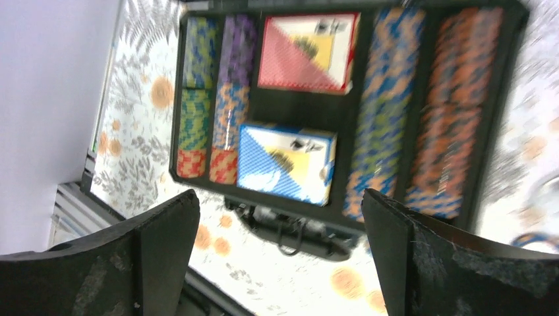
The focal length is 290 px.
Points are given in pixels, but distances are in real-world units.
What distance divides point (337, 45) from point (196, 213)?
0.19 metres

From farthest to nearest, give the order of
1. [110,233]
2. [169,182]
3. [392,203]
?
1. [169,182]
2. [392,203]
3. [110,233]

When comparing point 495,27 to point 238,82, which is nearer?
point 495,27

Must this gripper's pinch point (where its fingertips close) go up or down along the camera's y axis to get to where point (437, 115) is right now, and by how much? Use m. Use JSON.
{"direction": "up", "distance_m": 0.053}

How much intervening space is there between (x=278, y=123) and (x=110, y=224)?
39.6cm

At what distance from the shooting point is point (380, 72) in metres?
0.23

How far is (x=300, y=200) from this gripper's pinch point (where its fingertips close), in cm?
13.8

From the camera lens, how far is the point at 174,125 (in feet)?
1.15

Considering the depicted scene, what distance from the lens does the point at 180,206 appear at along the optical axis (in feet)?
0.40

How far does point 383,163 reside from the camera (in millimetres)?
235

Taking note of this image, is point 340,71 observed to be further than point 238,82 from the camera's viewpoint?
No

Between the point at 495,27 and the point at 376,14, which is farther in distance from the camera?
the point at 376,14

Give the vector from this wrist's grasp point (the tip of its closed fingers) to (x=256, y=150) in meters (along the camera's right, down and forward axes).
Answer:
(-0.023, -0.029, 0.123)

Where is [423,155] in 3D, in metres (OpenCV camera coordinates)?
(0.112, -0.004, 0.226)

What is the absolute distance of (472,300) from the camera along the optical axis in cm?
6.3

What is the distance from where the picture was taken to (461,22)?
0.678 feet

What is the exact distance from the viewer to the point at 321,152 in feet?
0.83

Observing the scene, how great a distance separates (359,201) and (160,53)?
0.36 meters

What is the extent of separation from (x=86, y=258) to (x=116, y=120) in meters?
0.48

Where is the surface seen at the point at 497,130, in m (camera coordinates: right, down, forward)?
(0.161, -0.023, 0.212)

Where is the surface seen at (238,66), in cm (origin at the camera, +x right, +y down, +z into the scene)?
(-4.4, -9.6, 28.7)

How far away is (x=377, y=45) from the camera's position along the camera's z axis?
231mm

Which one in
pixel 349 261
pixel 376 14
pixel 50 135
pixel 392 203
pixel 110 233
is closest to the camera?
pixel 110 233

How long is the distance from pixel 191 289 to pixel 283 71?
344 millimetres

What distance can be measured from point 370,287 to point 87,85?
58.9 cm

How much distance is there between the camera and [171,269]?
4.41 inches

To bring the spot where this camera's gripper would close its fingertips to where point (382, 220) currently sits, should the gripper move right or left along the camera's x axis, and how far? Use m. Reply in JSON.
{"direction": "right", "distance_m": 0.043}
